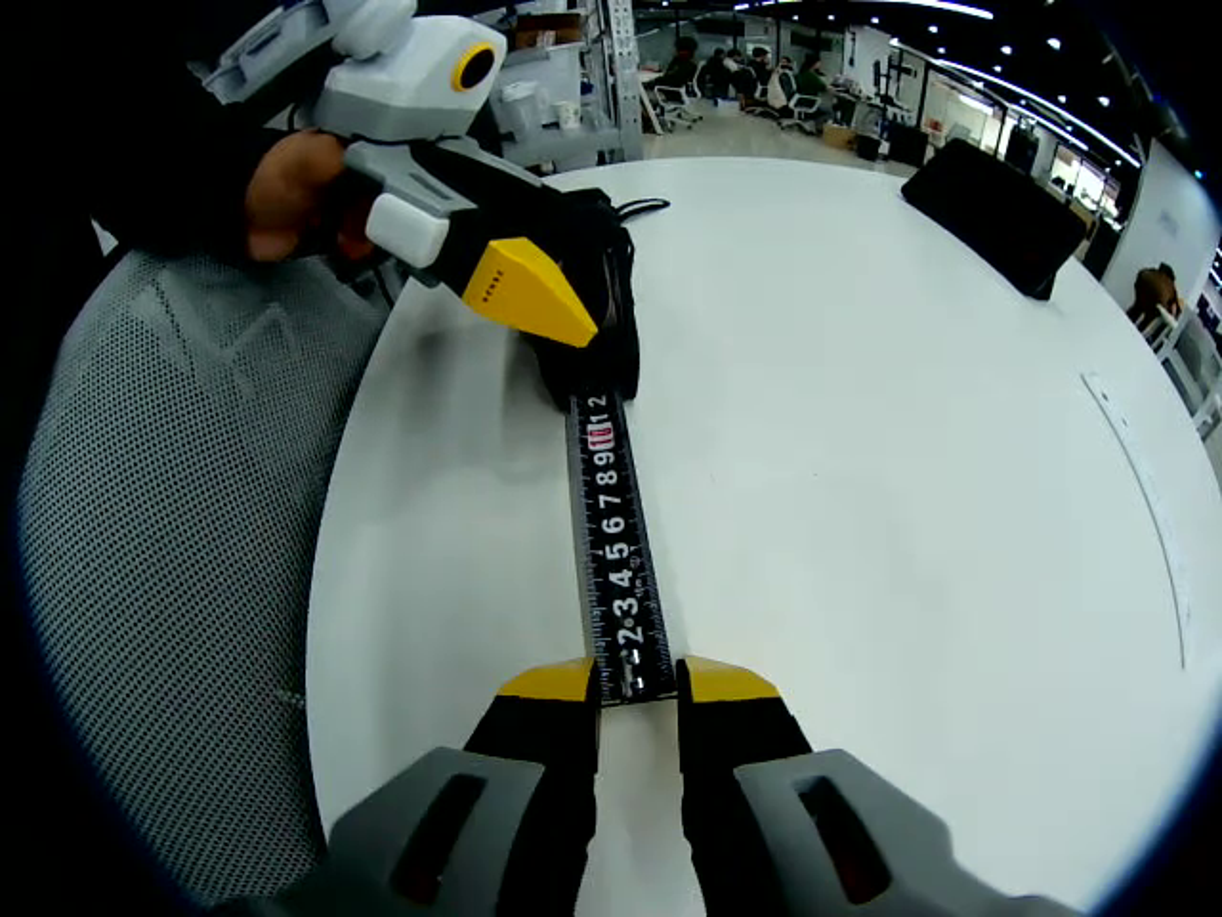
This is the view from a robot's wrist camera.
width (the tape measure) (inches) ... 0.9
